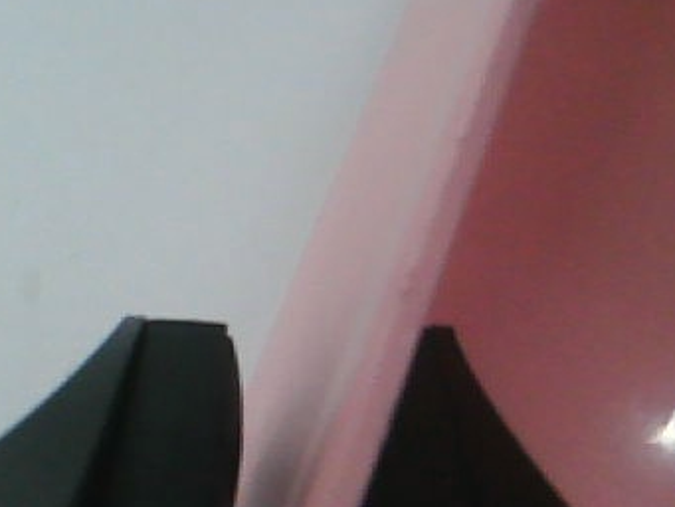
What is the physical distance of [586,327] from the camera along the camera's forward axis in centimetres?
24.7

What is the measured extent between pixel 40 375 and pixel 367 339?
130 mm

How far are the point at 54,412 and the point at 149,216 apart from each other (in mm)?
148

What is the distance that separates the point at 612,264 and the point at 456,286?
39mm

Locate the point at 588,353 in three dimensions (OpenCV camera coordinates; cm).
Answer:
(6.1, 2.4, 24.6)

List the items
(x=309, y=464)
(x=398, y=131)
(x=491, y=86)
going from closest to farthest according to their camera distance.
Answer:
1. (x=309, y=464)
2. (x=491, y=86)
3. (x=398, y=131)

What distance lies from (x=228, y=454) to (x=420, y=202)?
5.4cm

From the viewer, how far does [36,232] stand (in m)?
0.22

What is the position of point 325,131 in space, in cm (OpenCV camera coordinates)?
(-0.3, -3.1, 25.1)

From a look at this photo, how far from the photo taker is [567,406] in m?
0.24

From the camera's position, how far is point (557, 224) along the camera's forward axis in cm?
25.3

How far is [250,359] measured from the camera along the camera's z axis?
0.874 feet

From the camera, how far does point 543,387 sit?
9.61 inches

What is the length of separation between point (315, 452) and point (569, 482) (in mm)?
153

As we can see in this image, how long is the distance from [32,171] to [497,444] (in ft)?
0.48

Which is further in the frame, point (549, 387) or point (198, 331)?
point (549, 387)

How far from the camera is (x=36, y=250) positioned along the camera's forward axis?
8.63 inches

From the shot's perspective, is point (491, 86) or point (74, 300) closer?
point (491, 86)

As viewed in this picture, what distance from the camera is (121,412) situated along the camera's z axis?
0.10 m

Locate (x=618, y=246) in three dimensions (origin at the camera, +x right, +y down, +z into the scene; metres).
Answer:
(0.070, -0.002, 0.251)

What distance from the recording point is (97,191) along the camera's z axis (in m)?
0.22

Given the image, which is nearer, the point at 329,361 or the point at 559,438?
the point at 329,361

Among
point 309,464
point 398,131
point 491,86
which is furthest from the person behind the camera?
point 398,131
